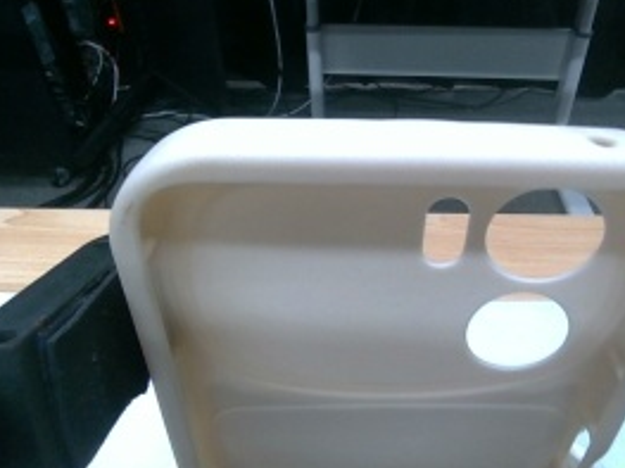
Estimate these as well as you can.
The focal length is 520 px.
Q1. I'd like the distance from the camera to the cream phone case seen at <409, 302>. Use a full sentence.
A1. Measured from the camera, the cream phone case seen at <409, 302> is 7.7 centimetres away.

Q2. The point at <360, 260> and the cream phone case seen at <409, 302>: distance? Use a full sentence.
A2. The cream phone case seen at <409, 302> lies at a distance from the point at <360, 260> of about 1.1 centimetres.

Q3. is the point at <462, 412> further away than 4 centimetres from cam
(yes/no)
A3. Yes

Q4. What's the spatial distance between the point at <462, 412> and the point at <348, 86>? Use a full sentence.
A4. The Euclidean distance from the point at <462, 412> to the point at <348, 86> measures 205.4 centimetres.

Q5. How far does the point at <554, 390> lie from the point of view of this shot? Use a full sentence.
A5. The distance from the camera to the point at <554, 390> is 8.7 centimetres.

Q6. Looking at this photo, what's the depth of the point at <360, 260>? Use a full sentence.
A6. The camera's distance to the point at <360, 260> comes out to 7.4 centimetres.

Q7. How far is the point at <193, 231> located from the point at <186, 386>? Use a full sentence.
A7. The real-world distance between the point at <193, 231> and the point at <186, 386> is approximately 3.0 centimetres.

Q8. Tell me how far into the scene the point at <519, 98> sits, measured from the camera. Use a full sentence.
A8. From where the picture was taken, the point at <519, 98> is about 192.7 centimetres away.

